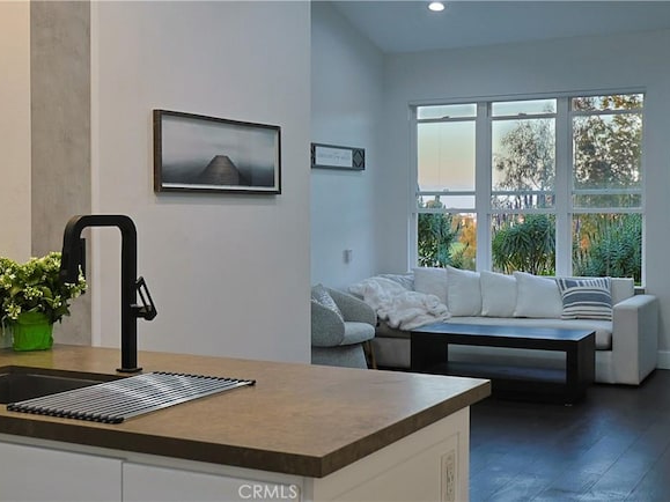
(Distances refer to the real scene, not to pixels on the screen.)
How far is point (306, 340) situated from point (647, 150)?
406 centimetres

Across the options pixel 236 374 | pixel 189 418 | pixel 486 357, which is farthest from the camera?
pixel 486 357

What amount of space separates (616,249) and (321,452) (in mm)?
7040

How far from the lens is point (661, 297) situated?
793cm

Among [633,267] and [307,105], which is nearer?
[307,105]

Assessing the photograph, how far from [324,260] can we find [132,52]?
4124 millimetres

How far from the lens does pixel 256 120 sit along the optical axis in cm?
486

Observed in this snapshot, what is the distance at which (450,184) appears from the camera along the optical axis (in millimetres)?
8882

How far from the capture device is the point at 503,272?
8.63 metres

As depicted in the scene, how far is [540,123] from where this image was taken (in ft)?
27.8

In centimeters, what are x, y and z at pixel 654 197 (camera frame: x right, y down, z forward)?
(267, -45, 794)

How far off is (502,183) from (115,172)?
5.34 metres

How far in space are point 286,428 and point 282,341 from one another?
3.36m

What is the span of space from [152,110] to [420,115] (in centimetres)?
519

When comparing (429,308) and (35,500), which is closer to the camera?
(35,500)

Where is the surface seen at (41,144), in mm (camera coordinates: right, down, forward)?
(-1025, -373, 3282)

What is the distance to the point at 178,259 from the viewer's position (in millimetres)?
4311

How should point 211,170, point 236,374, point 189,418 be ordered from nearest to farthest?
point 189,418 < point 236,374 < point 211,170

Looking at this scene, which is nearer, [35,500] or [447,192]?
[35,500]

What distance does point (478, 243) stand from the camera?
344 inches

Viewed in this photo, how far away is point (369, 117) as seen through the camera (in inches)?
346

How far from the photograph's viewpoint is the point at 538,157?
8493mm

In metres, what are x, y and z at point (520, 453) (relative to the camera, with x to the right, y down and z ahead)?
(1.01, 1.11, 5.17)
